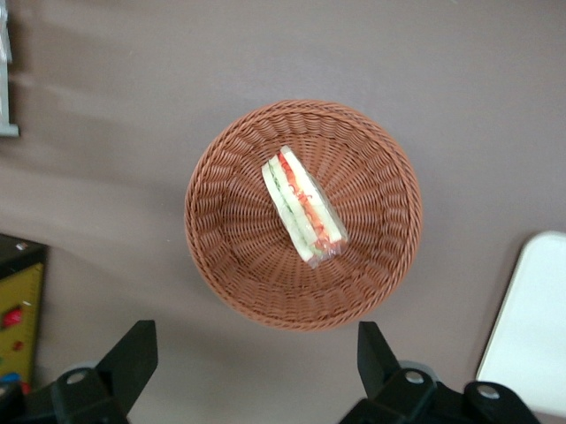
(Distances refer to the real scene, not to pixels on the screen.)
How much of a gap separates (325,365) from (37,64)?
0.584 meters

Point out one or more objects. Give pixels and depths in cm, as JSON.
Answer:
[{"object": "sandwich", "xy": [303, 205], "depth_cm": 37.3}, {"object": "basket", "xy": [230, 247], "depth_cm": 47.9}]

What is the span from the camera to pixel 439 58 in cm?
43.5

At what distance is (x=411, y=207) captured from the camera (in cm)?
41.1

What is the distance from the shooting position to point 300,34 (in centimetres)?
43.5

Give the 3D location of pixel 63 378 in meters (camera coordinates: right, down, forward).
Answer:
(-0.067, 0.049, 0.102)

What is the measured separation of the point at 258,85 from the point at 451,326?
440 mm

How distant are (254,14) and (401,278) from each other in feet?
1.256

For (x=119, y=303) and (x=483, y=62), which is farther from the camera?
(x=119, y=303)

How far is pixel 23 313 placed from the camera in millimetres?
471

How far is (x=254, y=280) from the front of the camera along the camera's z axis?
482mm

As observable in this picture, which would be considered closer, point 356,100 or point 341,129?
point 341,129

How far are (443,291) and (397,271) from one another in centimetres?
11.7

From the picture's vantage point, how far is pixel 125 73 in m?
0.450

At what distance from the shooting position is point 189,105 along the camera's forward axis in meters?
0.455

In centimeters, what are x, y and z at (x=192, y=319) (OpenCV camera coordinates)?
(-14.0, 15.5, 51.5)

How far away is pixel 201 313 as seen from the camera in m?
0.512

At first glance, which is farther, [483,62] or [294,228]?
[483,62]
